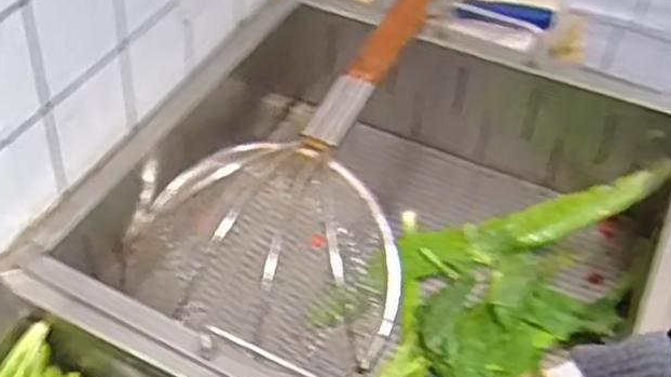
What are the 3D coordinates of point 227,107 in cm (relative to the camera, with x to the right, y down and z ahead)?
(-12.9, -9.6, 96.4)

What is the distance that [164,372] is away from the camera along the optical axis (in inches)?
23.48

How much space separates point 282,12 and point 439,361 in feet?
1.35

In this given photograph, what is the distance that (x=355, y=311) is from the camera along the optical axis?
69.7 centimetres

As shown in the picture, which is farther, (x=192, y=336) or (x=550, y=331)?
(x=550, y=331)

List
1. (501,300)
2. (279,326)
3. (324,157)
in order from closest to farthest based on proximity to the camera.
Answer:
1. (279,326)
2. (324,157)
3. (501,300)

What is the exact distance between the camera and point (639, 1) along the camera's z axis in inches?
42.75

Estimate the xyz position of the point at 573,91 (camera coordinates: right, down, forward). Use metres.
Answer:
(0.241, -0.099, 0.852)

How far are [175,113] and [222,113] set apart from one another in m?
0.15

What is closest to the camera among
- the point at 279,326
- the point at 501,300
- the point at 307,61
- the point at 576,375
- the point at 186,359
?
the point at 576,375

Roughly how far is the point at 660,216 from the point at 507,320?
190 millimetres

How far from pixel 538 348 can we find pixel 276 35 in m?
0.43

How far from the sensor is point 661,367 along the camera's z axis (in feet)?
1.19

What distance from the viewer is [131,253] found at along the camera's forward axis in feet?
2.51

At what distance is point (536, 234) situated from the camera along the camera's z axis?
871 mm

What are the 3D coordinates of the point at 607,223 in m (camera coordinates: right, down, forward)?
(0.279, 0.035, 0.871)

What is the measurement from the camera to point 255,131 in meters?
0.99

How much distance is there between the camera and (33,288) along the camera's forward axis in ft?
2.07

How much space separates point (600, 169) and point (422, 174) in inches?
7.79

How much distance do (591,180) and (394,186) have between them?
0.22 meters

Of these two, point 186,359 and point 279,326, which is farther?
point 279,326

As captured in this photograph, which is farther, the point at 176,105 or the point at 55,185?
the point at 176,105

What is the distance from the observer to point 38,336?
0.63 m
